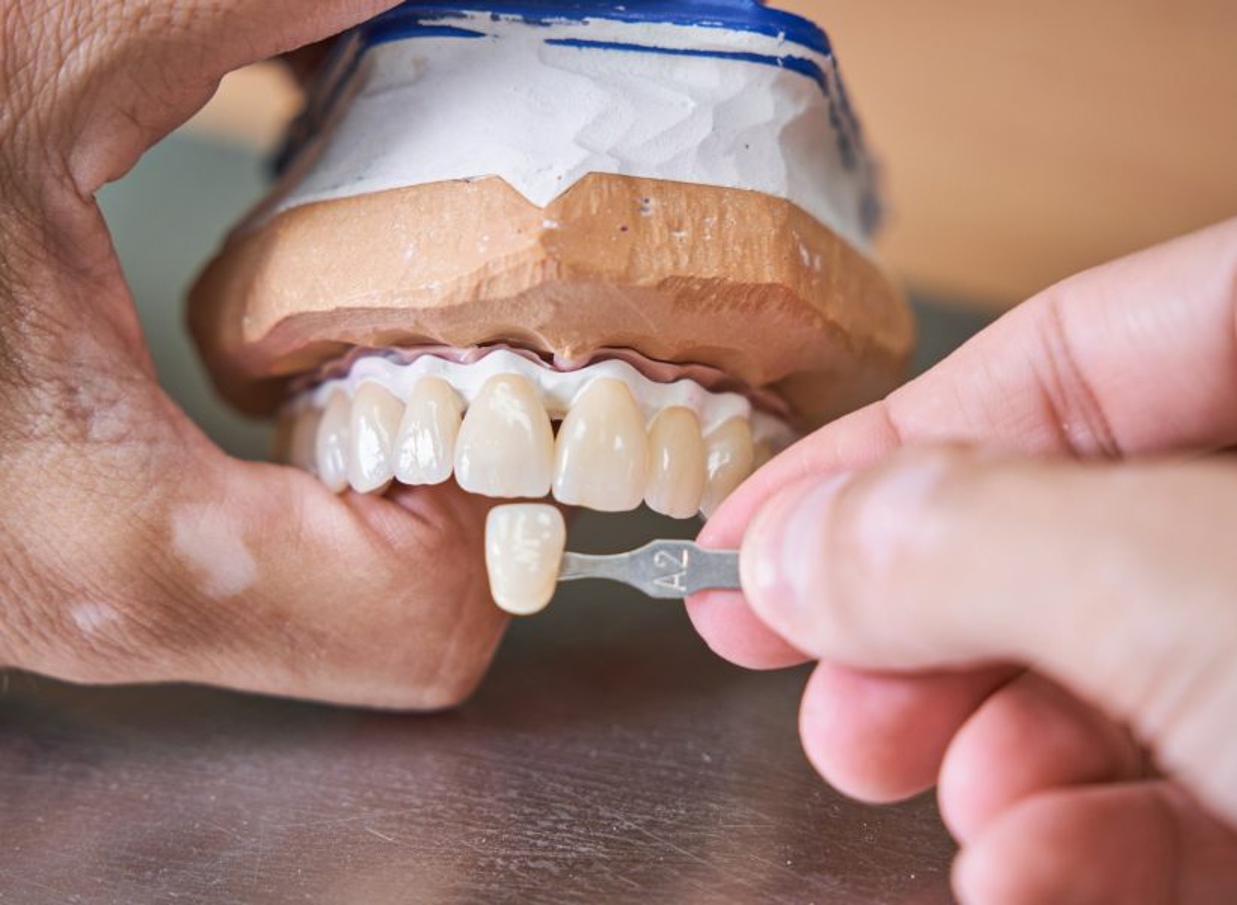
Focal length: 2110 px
Guess the length of the artificial tooth seen at (602, 450). No need to be exact. Write numbers in words.
twelve millimetres
Before I do anything, I need to know how wide the metal handle of shade guide is. No need to be exact. Write numbers in words.
five millimetres
How far from the camera would you say the artificial tooth seen at (602, 450) is? No need to be exact. Write numbers in words.
two hundred one millimetres
What's the grasp width for the artificial tooth seen at (602, 450)? No need to be exact. Write numbers in words.
nine millimetres
What distance is the metal handle of shade guide from the camera at? No need to be exact. Write numbers in words.
one hundred eighty-nine millimetres
